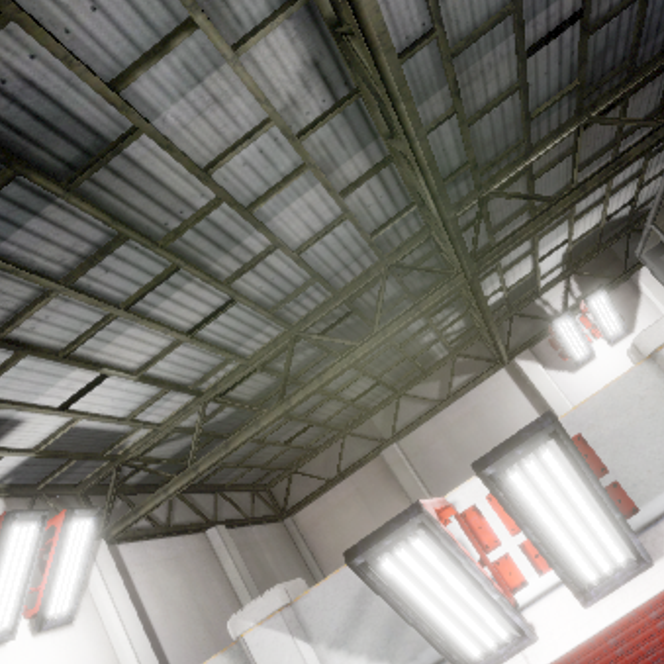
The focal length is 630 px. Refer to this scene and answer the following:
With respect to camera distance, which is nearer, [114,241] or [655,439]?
[655,439]

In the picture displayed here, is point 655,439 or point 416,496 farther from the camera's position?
point 416,496

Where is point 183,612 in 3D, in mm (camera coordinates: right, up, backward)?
(-2630, -5043, -11382)

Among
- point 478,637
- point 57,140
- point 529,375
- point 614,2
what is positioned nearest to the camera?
point 478,637

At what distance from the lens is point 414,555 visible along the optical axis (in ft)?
13.3

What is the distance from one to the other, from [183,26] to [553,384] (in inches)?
530

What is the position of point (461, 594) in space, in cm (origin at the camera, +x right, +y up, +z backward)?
(89, -179, -419)

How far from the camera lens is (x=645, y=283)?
15739mm

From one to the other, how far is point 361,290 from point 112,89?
6.18 m

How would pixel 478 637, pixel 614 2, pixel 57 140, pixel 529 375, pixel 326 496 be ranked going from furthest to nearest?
pixel 326 496
pixel 529 375
pixel 614 2
pixel 57 140
pixel 478 637

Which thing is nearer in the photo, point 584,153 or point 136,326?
point 136,326

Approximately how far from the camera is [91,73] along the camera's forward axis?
4934 millimetres

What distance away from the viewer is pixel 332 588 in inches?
203

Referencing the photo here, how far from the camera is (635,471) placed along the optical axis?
4.59 m

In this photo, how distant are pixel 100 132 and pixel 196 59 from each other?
1.02m

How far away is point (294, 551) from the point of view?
16957 millimetres

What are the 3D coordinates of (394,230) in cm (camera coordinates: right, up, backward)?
(100, 156, -967)

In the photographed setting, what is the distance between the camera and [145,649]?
9674mm

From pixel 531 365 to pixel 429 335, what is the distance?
3.28m

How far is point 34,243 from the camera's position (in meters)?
6.15

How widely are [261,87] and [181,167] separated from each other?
1.11 metres

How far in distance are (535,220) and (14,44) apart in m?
7.30

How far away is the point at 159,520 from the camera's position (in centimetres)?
1272
